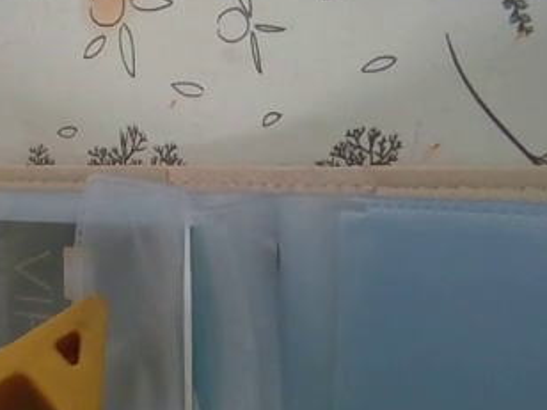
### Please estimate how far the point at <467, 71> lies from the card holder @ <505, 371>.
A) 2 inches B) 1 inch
A

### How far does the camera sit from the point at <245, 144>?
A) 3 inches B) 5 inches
B

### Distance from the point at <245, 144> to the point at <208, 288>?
1 inch

